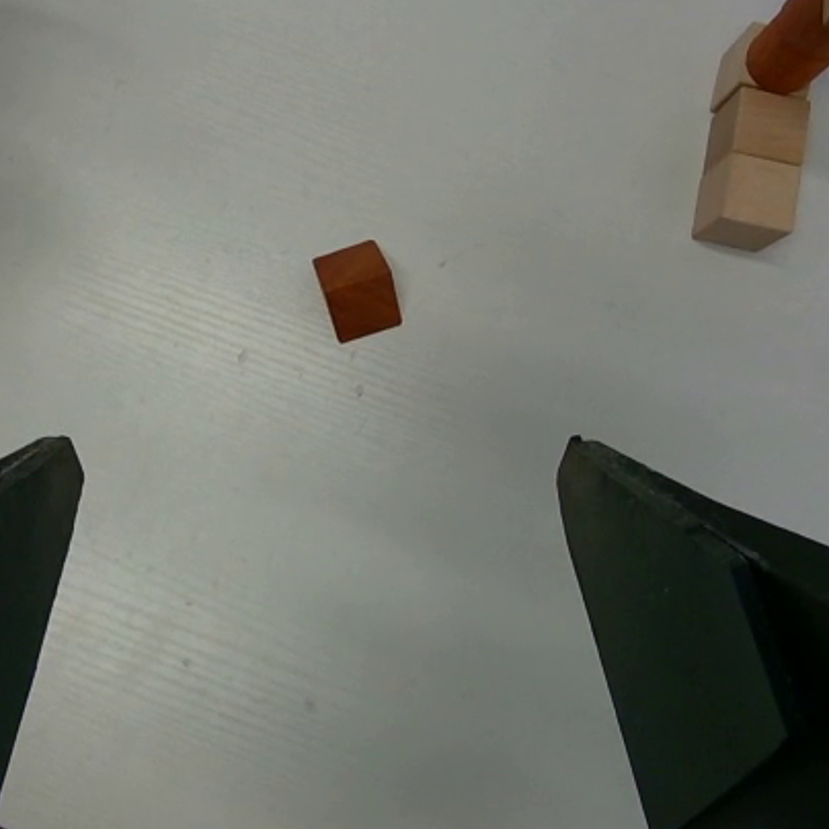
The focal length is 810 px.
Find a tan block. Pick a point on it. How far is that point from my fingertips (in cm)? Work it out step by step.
Where the fingertips would meet: at (313, 456), depth ≈ 14.9 cm
Tan block: at (745, 191), depth ≈ 32.9 cm
Forward = object depth - fingertip depth = 32.9 - 14.9 = 18.0 cm
Right of the fingertips ≈ 17.8 cm
Down from the fingertips ≈ -8.3 cm
Straight-line distance = √(forward² + right² + down²) = √(18.0² + 17.8² + (-8.3)²) = 26.6 cm
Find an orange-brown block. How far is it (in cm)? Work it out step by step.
Position in the image: (353, 275)
Edges: (346, 249), (373, 331)
Span in pixels = √((373 - 346)² + (331 - 249)²) = 86 px
Physical span ≈ 3.8 cm
Distance = focal length · physical span / span in pixels = 810 · 3.8 / 86 = 35.8 cm
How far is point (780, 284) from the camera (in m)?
0.352
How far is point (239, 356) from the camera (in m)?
0.354
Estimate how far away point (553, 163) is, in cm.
36.5
